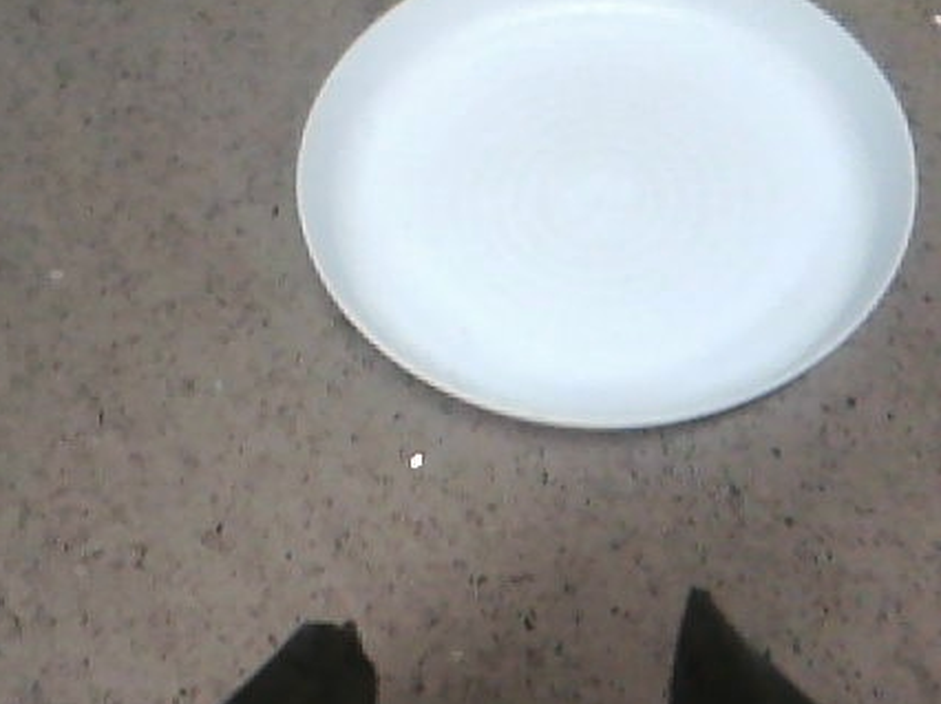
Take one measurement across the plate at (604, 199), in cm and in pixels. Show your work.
Physical span ≈ 18.1 cm
Edges: (299, 200), (913, 200)
Span in the image = 913 - 299 = 614 px
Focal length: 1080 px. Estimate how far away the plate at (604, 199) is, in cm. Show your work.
Depth = focal length * physical span / span in the image = 1080 * 18.1 / 614 = 31.8 cm
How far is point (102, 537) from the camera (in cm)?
30.0
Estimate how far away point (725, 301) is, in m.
0.32
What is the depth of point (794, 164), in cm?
34.2
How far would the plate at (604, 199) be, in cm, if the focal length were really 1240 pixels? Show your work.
Depth = focal length * physical span / span in the image = 1240 * 18.1 / 614 = 36.6 cm
